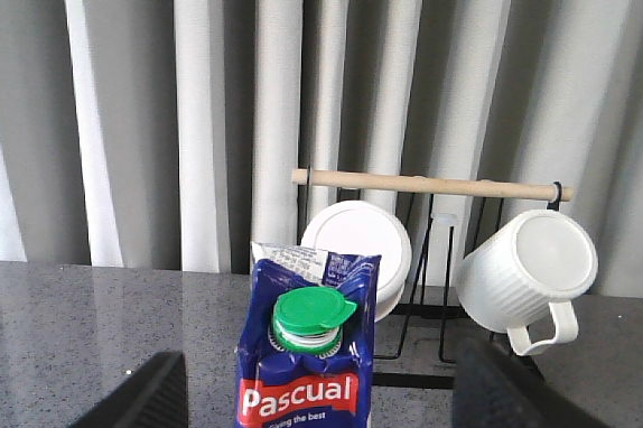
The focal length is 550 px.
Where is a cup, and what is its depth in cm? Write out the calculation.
Position in the image: (537, 263)
Opposite edges: (485, 326), (591, 240)
Size in pixels = √((591 - 485)² + (326 - 240)²) = 136 px
True size ≈ 11.4 cm
Depth = focal length × true size / size in pixels = 550 × 11.4 / 136 = 46.1 cm
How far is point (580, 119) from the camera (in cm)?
59.7
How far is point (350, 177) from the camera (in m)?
0.483
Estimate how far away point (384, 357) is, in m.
0.515
